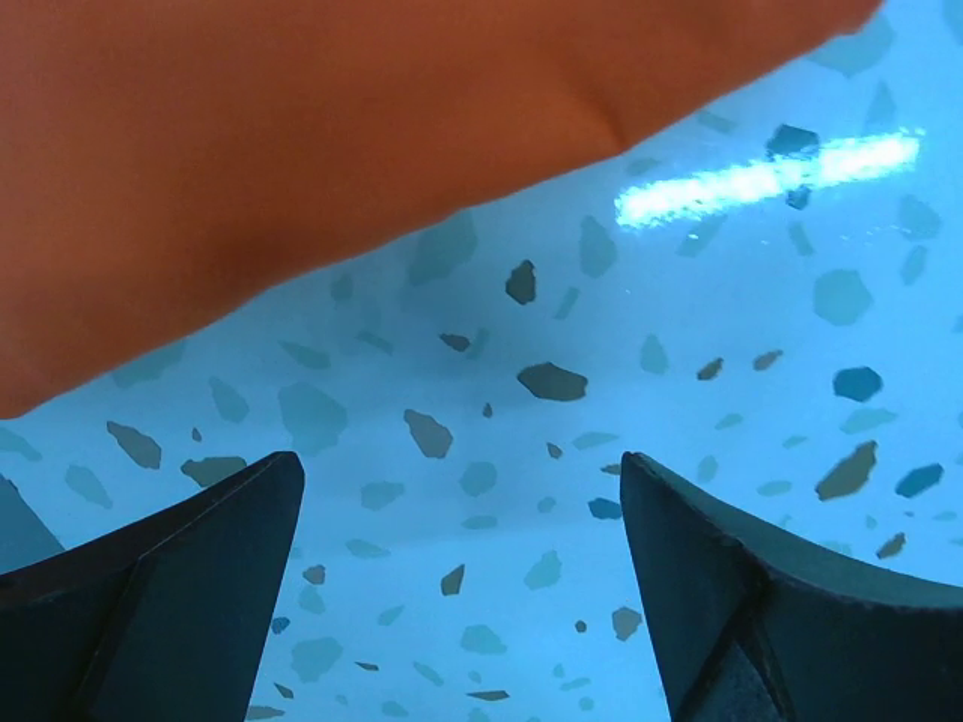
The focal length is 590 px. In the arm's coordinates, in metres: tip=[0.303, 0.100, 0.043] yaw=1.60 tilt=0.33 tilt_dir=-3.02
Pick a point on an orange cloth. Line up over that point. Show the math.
Orange cloth: pixel (205, 151)
Going straight down, the gripper lands at: (466, 391)
Offset right in the image ≈ -0.060 m
Offset up in the image ≈ 0.070 m
Image right, in the arm's axes = (cos(yaw), sin(yaw)) = (cos(1.60), sin(1.60)) = (-0.029, 1.000)
Image up, in the arm's axes = (-sin(yaw), cos(yaw)) = (-1.000, -0.029)
Move = offset right * image right + offset up * image up = -0.060 * (-0.029, 1.000) + 0.070 * (-1.000, -0.029) = (-0.068, -0.062) m
Target = tip + move = (0.303, 0.100) + (-0.068, -0.062) = (0.235, 0.038) m
Length of the move = sqrt((-0.068)^2 + (-0.062)^2) = 0.092 m
Lined up before moving (within 0.02 m)? 0.092 >= 0.02, so no
